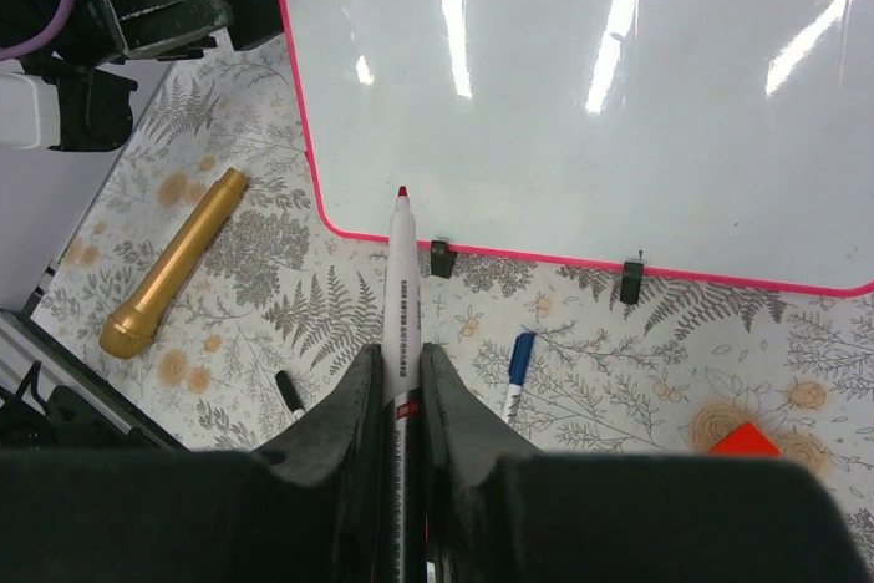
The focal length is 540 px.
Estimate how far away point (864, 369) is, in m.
0.342
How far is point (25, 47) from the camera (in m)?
0.381
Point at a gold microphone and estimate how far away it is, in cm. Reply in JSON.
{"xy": [130, 328], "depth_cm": 55.6}
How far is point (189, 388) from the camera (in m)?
0.548
